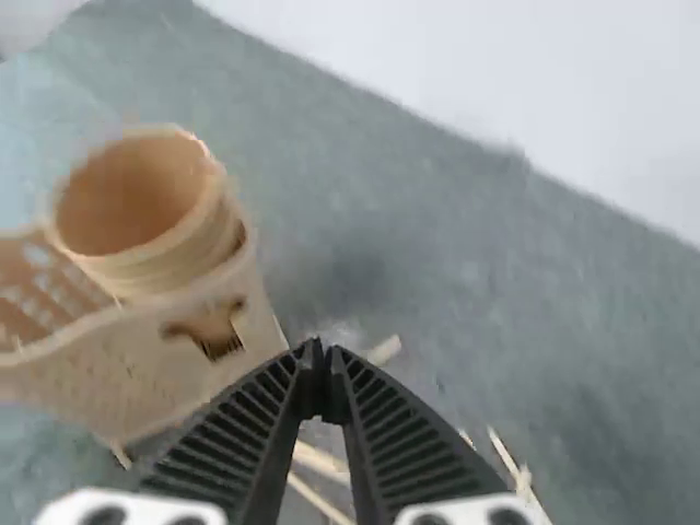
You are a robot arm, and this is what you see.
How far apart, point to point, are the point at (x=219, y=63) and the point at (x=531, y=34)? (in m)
Just about 0.312 m.
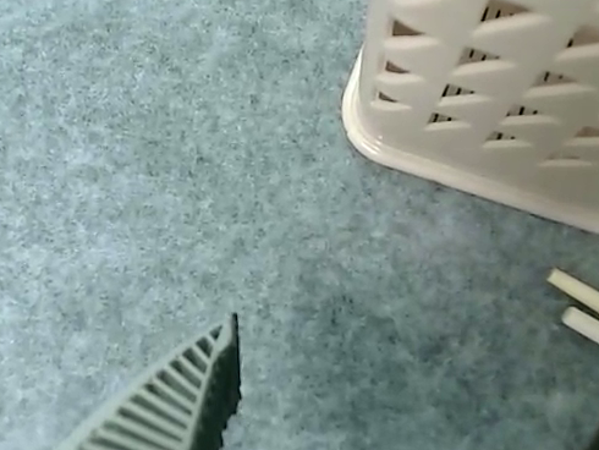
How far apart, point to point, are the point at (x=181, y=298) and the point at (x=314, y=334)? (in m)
Just about 0.040 m.
